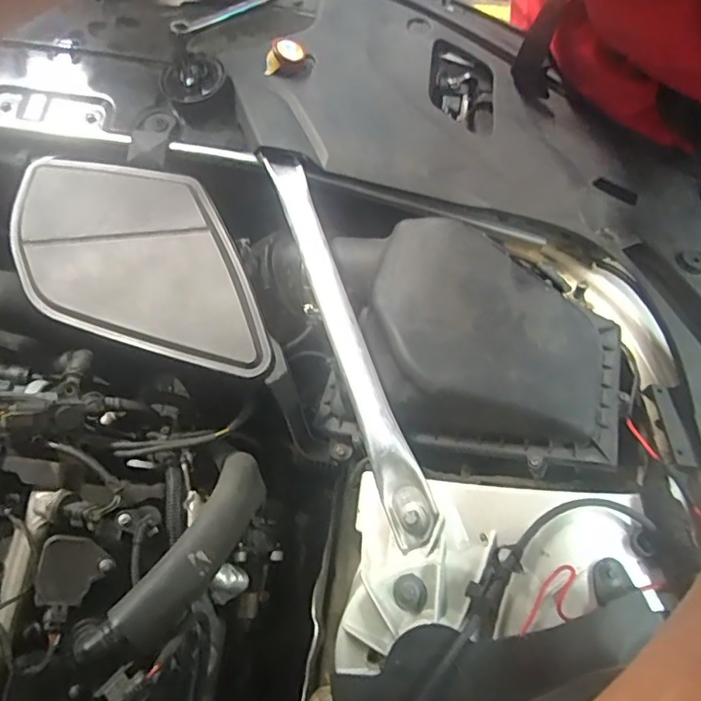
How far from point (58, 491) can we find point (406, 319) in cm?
32.8

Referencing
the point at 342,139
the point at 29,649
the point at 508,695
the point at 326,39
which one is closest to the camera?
the point at 508,695

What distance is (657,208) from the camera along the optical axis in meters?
0.590

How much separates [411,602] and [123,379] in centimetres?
68.3

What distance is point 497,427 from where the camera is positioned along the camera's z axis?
49.5 cm

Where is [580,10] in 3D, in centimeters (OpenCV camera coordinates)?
(22.9, -33.9, 55.6)

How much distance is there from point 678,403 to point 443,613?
0.276 m

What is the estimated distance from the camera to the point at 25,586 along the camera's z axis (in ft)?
1.463

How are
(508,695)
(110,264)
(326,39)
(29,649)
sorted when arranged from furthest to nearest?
1. (326,39)
2. (110,264)
3. (29,649)
4. (508,695)

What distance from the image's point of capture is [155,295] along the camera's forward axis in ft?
1.748

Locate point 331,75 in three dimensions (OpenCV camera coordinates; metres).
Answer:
(-0.021, -0.315, 0.638)

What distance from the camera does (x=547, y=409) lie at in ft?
1.542

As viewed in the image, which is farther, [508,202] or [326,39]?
[326,39]

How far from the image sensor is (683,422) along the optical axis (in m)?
0.480

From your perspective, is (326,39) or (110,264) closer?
(110,264)

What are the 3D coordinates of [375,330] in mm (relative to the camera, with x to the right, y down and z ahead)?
(24, -19, 523)

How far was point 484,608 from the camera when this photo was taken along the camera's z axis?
399mm

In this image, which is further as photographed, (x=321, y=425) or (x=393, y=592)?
(x=321, y=425)

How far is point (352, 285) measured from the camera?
0.566 metres

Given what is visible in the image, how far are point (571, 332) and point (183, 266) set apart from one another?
37.2cm

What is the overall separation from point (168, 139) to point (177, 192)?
0.273ft

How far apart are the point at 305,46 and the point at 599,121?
35.7cm

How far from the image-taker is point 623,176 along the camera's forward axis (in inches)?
24.03
